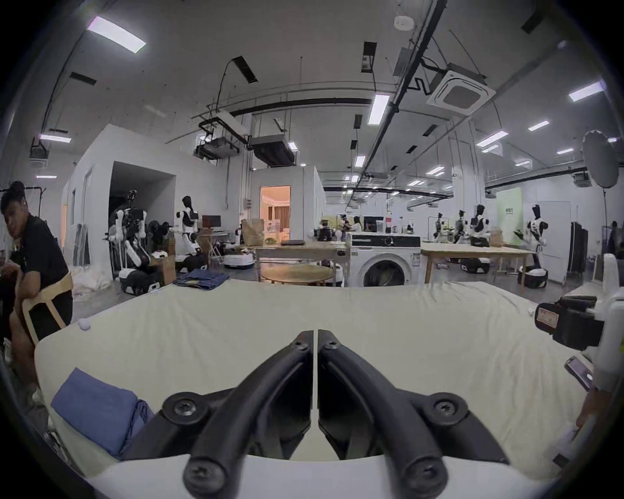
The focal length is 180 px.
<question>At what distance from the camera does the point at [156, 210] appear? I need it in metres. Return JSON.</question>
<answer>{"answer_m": 3.89}</answer>
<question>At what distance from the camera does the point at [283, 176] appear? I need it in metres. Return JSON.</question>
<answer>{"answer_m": 6.27}</answer>
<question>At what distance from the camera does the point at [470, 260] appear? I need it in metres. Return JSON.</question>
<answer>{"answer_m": 3.14}</answer>
